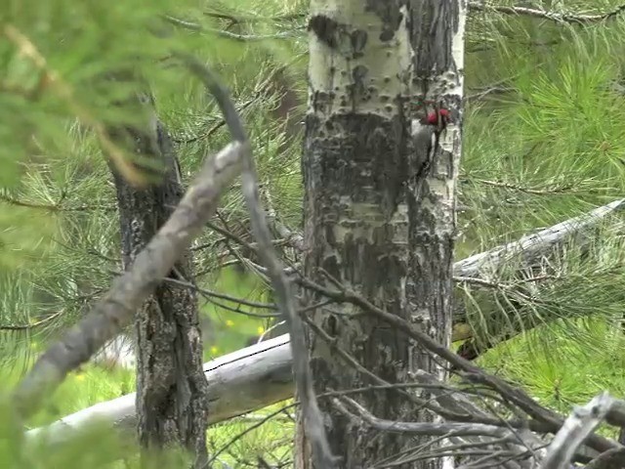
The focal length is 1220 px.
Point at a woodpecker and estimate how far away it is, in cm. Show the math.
Location: (427, 139)
Opposite edges: (415, 175), (437, 109)
Span in pixels = √((437 - 415)² + (175 - 109)²) = 70 px
Real span ≈ 19.7 cm
Distance from the camera = focal length · real span / span in pixels = 1220 · 19.7 / 70 = 343.3 cm
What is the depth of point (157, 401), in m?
3.552
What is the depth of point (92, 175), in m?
4.806
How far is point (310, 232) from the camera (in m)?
3.592
